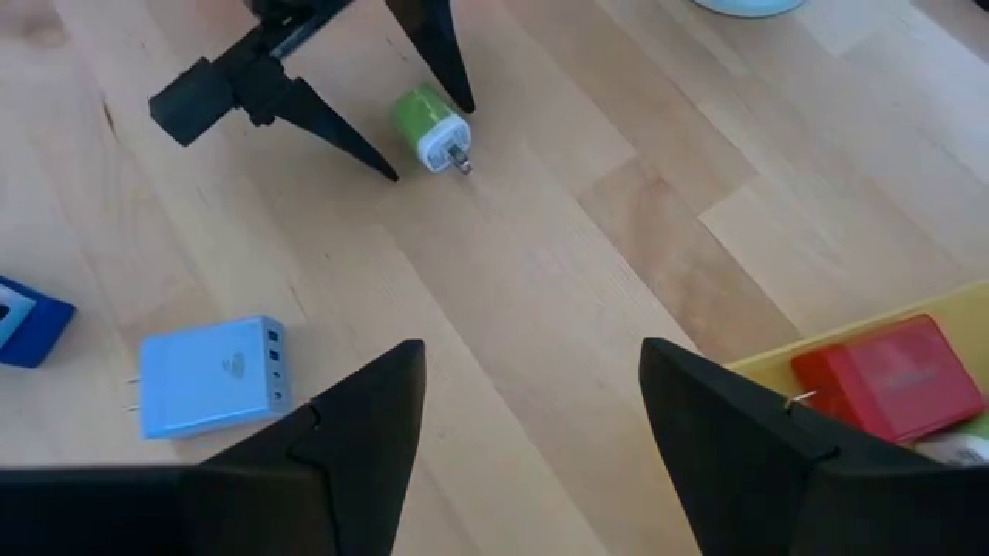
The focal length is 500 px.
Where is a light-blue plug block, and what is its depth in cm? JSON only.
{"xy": [214, 369], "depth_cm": 22.0}
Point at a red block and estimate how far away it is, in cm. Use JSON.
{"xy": [890, 380], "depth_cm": 21.3}
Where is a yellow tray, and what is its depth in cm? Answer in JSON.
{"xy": [960, 309], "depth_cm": 25.2}
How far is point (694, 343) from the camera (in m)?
0.248
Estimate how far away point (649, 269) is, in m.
0.260
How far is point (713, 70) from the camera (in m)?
0.299
